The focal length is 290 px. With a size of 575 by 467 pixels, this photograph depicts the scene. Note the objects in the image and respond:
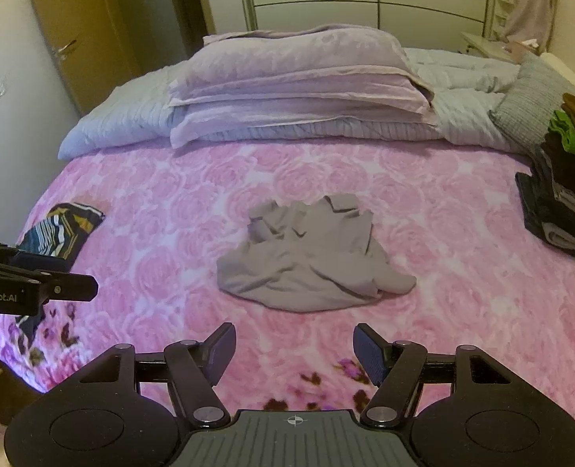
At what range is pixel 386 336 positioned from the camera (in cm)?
44.2

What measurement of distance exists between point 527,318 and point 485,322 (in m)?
0.105

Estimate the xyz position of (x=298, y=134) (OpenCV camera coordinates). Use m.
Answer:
(0.030, -0.277, 0.800)

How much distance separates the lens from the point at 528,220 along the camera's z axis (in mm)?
542

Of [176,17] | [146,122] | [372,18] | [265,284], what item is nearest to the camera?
[265,284]

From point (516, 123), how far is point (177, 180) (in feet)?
3.269

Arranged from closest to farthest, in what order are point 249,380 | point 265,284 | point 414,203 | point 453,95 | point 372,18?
1. point 249,380
2. point 265,284
3. point 414,203
4. point 453,95
5. point 372,18

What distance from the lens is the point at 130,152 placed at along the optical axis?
0.931 meters

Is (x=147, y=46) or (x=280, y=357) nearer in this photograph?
(x=280, y=357)

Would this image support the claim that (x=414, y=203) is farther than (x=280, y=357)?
Yes

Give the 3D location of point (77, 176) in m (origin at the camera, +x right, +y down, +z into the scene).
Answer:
(-0.774, -0.225, 0.882)

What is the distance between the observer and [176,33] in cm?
260.4

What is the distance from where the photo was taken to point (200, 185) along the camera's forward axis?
753 millimetres

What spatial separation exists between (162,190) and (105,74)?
1.801 meters

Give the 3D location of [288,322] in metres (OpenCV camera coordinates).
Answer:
(0.001, 0.149, 0.480)

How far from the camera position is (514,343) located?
0.387 m

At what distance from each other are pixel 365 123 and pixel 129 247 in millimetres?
680

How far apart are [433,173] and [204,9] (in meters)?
2.057

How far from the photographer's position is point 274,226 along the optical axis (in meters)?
0.629

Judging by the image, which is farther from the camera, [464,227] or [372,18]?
[372,18]

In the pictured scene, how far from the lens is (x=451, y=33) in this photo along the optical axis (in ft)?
5.151

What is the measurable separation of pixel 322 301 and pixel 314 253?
108mm

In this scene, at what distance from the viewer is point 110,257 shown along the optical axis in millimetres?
625
